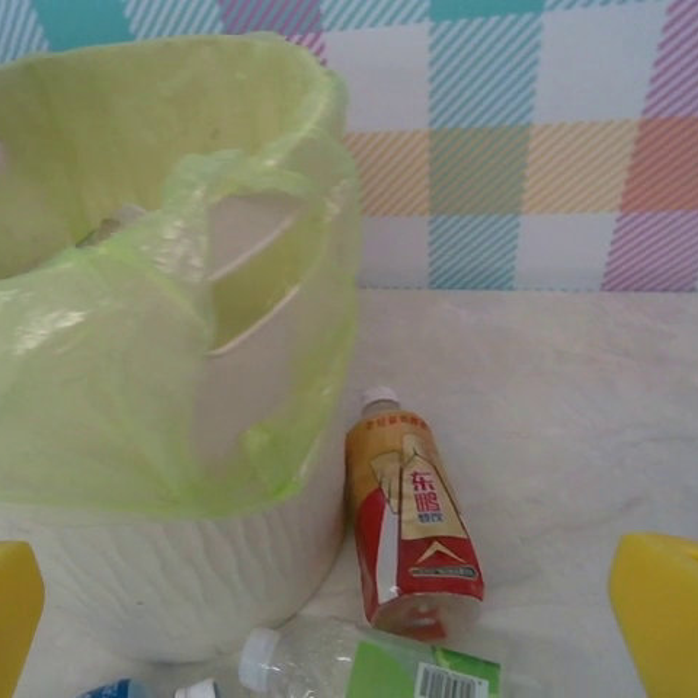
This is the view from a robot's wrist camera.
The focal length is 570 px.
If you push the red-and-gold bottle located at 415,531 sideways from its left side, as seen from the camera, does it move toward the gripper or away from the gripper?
away from the gripper

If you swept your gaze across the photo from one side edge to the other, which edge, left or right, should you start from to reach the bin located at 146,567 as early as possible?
left

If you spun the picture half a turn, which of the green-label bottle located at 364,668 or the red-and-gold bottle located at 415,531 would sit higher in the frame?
the green-label bottle

